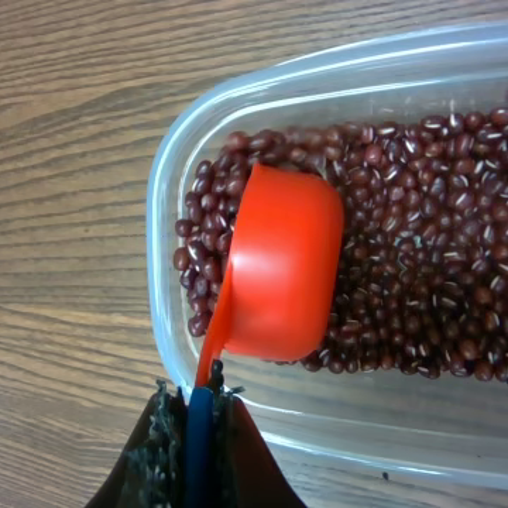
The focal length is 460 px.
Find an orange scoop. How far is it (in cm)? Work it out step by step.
Location: (268, 319)
Edge pixels: (259, 357), (306, 175)
Span in pixels = sqrt((306 - 259)**2 + (357 - 175)**2) = 188 px
Actual span ~ 5.8 cm
Depth = focal length * actual span / span in pixels = 460 * 5.8 / 188 = 14.2 cm
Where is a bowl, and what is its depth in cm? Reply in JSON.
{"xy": [450, 429], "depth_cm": 18.9}
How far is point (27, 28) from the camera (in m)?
0.255
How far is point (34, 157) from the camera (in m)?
0.260
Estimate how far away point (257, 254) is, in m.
0.131
